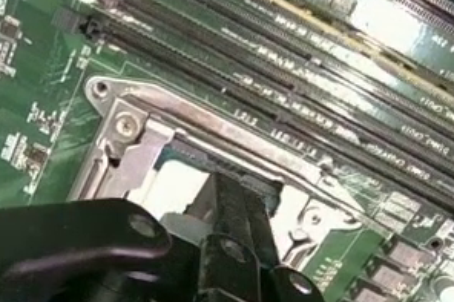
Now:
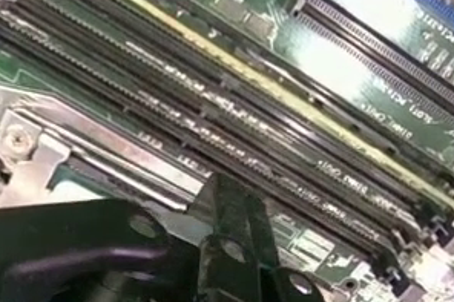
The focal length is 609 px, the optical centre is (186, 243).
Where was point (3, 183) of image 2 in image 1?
[113, 167]
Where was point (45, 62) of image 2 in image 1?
[149, 52]
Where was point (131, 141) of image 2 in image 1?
[227, 120]
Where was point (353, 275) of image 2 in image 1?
[438, 234]
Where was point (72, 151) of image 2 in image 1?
[176, 132]
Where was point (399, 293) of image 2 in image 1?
out of view
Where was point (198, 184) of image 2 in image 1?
[290, 156]
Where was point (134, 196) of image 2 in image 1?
[232, 171]
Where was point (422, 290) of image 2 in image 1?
out of view
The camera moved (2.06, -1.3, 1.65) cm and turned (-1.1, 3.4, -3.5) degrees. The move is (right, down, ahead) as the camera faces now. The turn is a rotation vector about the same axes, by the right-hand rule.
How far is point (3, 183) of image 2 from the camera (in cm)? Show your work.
In image 1: (113, 167)
Lens distortion: small
Without the rotation = (113, 167) rotated by (1.1, -3.4, 3.5) degrees = (81, 149)
Disparity in x = 81 - 3 = 78 px
Pixels from centre = 81 - 186 = -105 px
Depth = (focal length × move right - pixels from centre × move ahead) / disparity = (609 × 2.06 - (-105) × 1.65) / 78 = (1254.54 - (-173.25)) / 78 = 1427.79 / 78 = 18.3 cm
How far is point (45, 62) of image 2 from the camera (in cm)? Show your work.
In image 1: (149, 52)
Lens distortion: small
Without the rotation = (149, 52) rotated by (1.1, -3.4, 3.5) degrees = (124, 35)
Disparity in x = 124 - 45 = 79 px
Pixels from centre = 124 - 186 = -62 px
Depth = (focal length × move right - pixels from centre × move ahead) / disparity = (609 × 2.06 - (-62) × 1.65) / 79 = (1254.54 - (-102.3)) / 79 = 1356.84 / 79 = 17.2 cm
